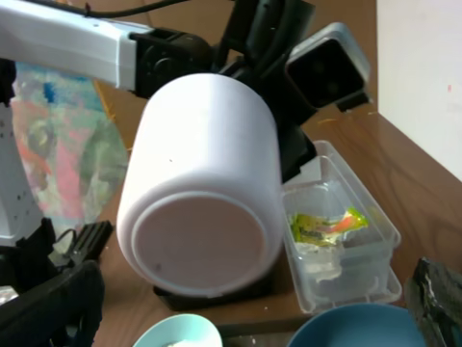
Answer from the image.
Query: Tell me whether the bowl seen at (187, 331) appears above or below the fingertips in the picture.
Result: below
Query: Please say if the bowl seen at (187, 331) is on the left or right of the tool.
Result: left
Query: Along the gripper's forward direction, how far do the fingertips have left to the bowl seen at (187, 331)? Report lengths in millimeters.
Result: roughly 211 mm
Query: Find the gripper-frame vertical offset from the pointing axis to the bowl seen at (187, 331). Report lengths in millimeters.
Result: down by 287 mm
